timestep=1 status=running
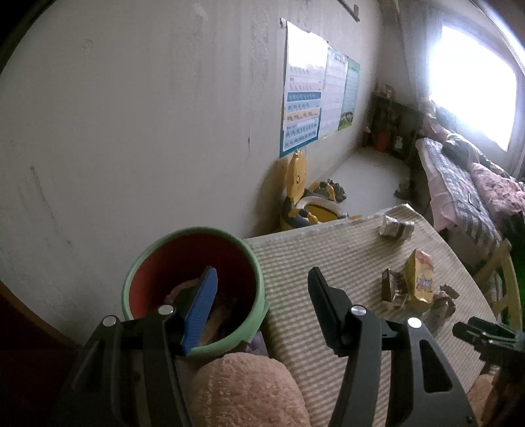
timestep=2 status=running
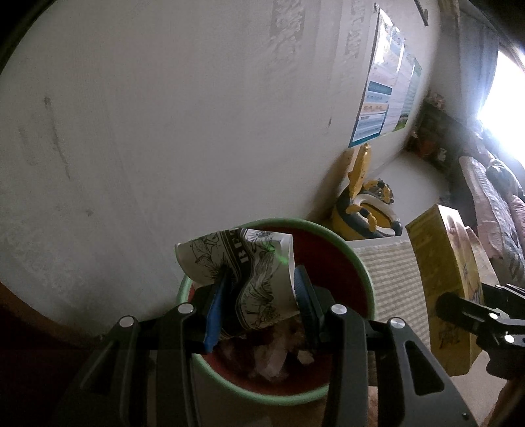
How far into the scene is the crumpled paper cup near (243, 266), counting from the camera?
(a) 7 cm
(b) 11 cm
b

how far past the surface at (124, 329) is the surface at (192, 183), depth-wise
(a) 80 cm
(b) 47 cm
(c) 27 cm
c

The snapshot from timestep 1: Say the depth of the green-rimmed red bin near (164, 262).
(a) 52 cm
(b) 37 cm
b

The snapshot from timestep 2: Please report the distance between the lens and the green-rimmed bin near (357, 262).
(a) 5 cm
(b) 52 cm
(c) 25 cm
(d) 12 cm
c

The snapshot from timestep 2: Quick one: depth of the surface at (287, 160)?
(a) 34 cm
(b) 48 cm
b

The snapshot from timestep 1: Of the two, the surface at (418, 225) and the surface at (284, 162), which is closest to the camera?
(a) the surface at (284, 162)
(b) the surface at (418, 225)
b

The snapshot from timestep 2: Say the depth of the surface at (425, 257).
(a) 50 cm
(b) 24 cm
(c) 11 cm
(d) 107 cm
c

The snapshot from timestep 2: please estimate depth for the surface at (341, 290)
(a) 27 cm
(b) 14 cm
a

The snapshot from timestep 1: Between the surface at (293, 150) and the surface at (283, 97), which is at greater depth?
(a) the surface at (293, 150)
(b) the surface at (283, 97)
a

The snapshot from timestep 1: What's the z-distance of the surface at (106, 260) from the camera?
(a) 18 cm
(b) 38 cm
b

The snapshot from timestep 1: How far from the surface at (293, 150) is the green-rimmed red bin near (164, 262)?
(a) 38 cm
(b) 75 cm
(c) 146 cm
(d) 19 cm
b

